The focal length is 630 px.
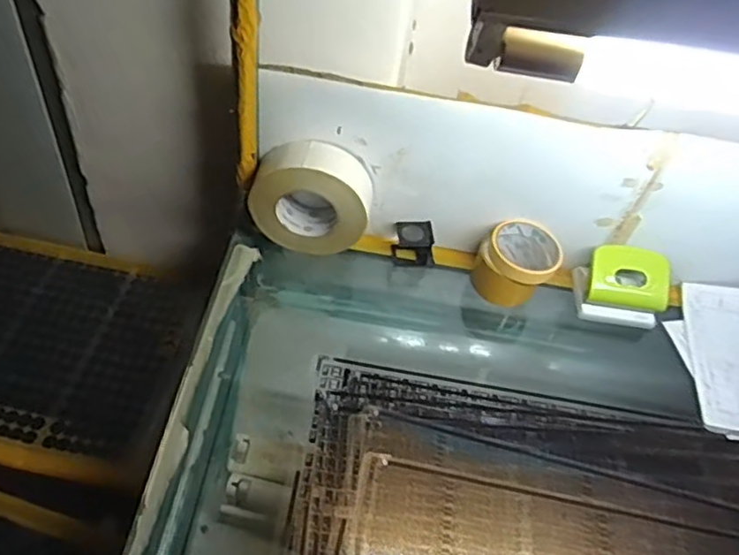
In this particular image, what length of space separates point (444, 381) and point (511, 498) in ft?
0.487

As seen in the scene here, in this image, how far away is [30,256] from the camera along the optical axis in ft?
3.418

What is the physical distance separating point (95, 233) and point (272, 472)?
20.56 inches

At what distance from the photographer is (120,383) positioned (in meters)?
0.916

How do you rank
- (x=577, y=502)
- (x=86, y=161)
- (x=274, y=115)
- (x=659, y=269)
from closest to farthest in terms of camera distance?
(x=577, y=502) → (x=274, y=115) → (x=659, y=269) → (x=86, y=161)

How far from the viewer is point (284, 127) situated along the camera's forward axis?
757 mm

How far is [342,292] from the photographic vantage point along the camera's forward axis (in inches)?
39.63

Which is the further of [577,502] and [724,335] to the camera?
[724,335]

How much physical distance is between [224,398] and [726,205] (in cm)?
76.4

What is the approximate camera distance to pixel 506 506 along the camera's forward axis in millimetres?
647

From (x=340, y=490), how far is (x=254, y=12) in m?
0.491

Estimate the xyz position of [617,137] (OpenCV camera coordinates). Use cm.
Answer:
(27.4, -15.5, 70.9)

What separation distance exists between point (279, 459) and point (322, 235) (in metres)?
0.296

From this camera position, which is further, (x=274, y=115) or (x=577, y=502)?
(x=274, y=115)

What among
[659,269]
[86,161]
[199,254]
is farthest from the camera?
[199,254]

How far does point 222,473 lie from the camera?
80.0cm

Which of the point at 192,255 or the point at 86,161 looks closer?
the point at 86,161

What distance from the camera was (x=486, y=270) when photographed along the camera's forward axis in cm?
81.1

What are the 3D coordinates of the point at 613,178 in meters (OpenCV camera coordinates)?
(0.288, -0.118, 0.758)

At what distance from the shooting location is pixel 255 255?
33.11 inches

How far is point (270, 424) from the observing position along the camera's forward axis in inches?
33.92

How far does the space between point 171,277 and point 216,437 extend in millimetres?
325

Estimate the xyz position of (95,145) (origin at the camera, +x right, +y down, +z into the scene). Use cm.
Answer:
(-39.2, -18.9, 88.4)
